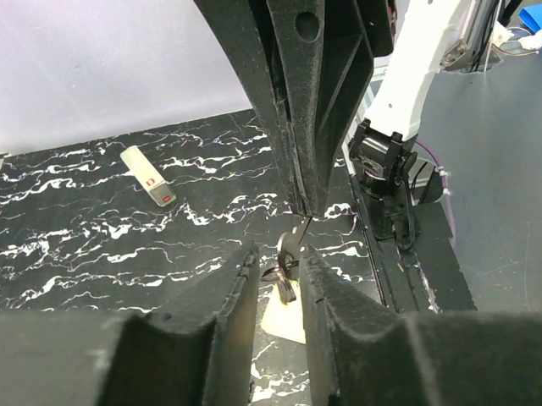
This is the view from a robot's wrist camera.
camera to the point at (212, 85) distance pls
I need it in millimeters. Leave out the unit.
734

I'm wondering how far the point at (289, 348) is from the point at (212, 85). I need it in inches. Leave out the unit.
20

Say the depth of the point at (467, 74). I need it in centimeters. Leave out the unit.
71

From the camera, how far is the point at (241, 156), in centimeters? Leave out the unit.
70

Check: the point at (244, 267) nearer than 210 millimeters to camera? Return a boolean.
True

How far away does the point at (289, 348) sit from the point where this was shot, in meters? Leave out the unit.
0.50

